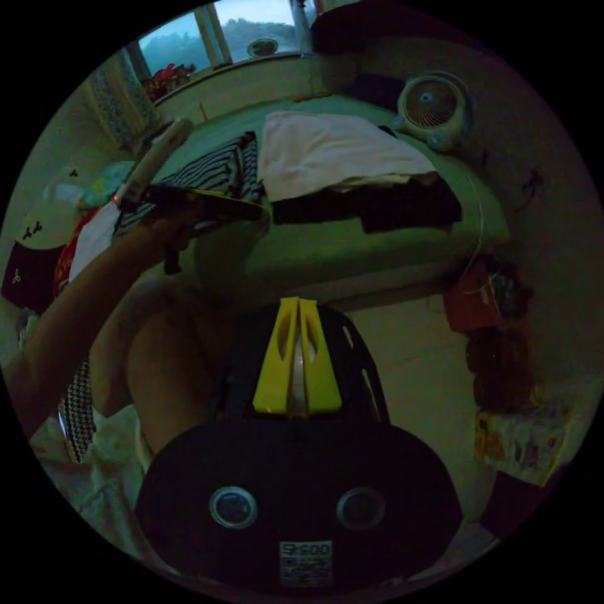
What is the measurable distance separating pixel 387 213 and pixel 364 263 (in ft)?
0.378

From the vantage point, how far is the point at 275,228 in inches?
12.58

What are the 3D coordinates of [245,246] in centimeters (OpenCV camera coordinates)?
(-11.3, -12.0, 32.4)

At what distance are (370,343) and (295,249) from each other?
0.594 metres

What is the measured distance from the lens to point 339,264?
1.170 ft

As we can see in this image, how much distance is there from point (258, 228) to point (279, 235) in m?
0.044

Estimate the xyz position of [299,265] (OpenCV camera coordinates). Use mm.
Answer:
(-7, -85, 348)

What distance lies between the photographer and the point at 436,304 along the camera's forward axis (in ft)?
2.445

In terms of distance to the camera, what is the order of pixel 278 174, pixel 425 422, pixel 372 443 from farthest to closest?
pixel 425 422, pixel 278 174, pixel 372 443

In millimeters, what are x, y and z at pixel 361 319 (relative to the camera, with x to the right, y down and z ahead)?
(269, 58, 784)

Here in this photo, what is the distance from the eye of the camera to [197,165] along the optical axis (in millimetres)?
420

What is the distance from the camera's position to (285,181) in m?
0.281

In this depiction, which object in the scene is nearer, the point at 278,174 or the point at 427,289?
the point at 278,174

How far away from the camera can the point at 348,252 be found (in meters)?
0.335

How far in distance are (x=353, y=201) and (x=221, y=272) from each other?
0.297 metres

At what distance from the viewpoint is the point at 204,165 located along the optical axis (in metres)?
0.396

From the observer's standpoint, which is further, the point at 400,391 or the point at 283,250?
the point at 400,391

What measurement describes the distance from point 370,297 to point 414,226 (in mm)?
527

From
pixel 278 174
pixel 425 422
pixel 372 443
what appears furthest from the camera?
pixel 425 422

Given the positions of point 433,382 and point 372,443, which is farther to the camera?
point 433,382

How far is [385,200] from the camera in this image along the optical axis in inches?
10.71

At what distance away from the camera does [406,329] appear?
0.742 metres

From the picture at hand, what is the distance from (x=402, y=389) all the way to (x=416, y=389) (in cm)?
7.7
